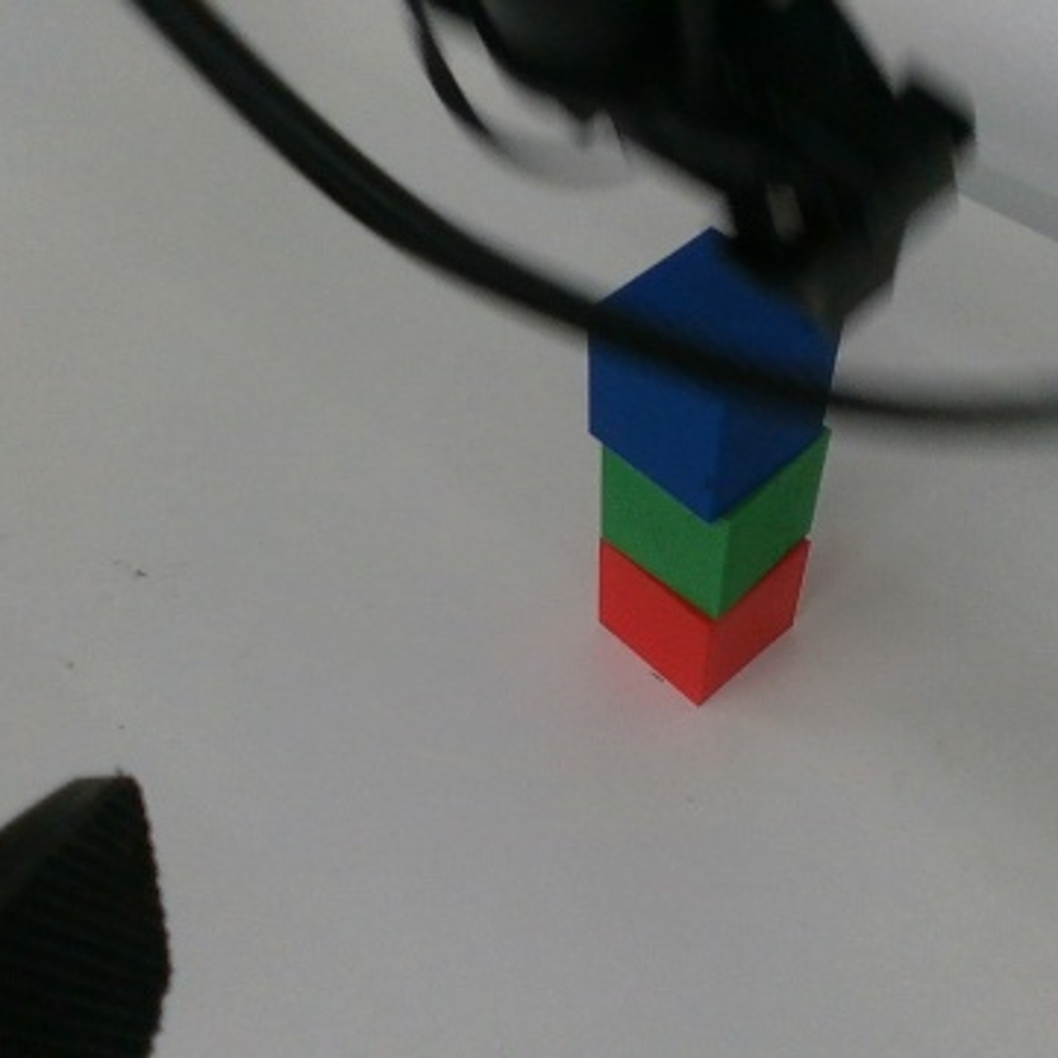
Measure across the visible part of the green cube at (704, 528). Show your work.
Physical size ≈ 6.5 cm
Edges: (603, 535), (812, 521)
Size in the image = √((812 - 603)² + (535 - 521)²) = 209 px
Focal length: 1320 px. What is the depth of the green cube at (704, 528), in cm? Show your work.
Distance = focal length · physical size / size in the image = 1320 · 6.5 / 209 = 41.1 cm
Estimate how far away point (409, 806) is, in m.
0.422
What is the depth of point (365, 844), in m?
0.414
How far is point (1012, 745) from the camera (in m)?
0.439
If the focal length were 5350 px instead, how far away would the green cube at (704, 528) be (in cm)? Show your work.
Distance = focal length · physical size / size in the image = 5350 · 6.5 / 209 = 166.4 cm
